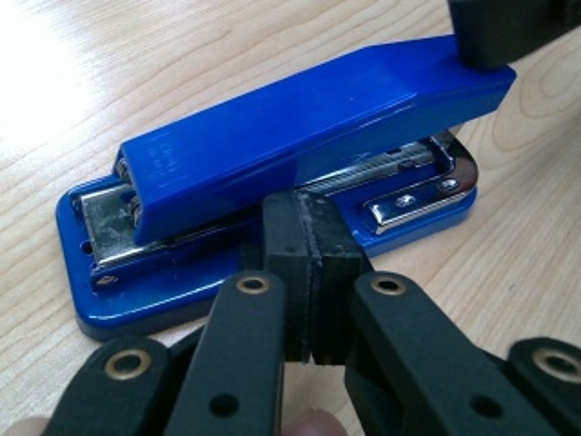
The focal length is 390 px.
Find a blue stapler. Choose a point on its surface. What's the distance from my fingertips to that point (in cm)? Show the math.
Where the fingertips would meet: pixel (291, 240), depth ≈ 11.2 cm
Blue stapler: pixel (336, 133), depth ≈ 9.3 cm
Forward = object depth - fingertip depth = 9.3 - 11.2 = -1.9 cm
Right of the fingertips ≈ 0.9 cm
Down from the fingertips ≈ -2.6 cm
Distance = √(forward² + right² + down²) = √((-1.9)² + 0.9² + (-2.6)²) = 3.3 cm
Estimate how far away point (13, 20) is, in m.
0.182
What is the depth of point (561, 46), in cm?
20.5
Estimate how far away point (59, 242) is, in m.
0.119
